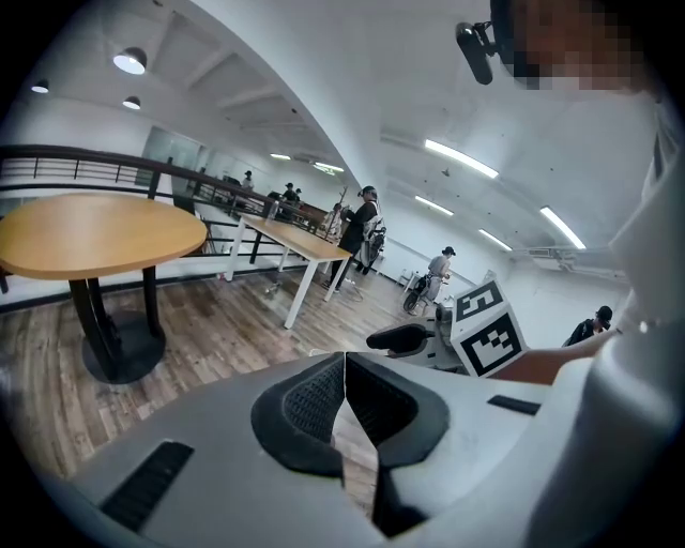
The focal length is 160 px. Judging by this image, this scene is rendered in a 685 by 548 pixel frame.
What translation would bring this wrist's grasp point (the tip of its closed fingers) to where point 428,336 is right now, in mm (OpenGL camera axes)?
(110, -35, -92)

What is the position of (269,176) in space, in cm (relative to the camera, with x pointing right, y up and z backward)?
(-278.5, 366.8, -523.6)

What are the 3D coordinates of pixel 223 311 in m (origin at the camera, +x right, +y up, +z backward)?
(-1.015, -0.326, -1.166)

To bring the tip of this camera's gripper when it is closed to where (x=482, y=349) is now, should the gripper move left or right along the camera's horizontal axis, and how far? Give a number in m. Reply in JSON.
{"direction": "right", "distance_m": 0.122}

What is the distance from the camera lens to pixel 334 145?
2093mm

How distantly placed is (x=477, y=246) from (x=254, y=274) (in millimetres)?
6697

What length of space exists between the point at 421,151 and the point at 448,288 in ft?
14.834

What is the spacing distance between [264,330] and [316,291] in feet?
3.951

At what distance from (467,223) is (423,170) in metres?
2.717

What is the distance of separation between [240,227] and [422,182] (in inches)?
191.60

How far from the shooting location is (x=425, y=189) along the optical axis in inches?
174.34

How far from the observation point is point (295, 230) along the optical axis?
185.8cm

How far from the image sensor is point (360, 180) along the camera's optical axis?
343.4 centimetres

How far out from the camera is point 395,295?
14.174 feet

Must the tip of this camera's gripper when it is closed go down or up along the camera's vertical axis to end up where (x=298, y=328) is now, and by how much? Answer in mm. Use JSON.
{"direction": "down", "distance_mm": 468}

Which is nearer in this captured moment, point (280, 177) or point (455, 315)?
point (455, 315)

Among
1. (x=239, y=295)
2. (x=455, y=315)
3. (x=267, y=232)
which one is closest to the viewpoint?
(x=455, y=315)

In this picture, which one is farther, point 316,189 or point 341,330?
point 316,189

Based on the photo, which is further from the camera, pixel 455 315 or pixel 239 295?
pixel 239 295

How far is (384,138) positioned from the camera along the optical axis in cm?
302.3

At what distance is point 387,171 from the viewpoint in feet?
14.537

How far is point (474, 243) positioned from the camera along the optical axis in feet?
15.806

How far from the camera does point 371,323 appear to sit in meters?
2.226

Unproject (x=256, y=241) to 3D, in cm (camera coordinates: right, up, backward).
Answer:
(-112.2, 41.6, -192.3)

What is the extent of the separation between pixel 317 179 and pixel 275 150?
6.717 ft

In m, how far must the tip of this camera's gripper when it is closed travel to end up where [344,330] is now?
1.778

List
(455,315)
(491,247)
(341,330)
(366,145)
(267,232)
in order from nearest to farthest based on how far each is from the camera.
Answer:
(455,315) → (267,232) → (341,330) → (366,145) → (491,247)
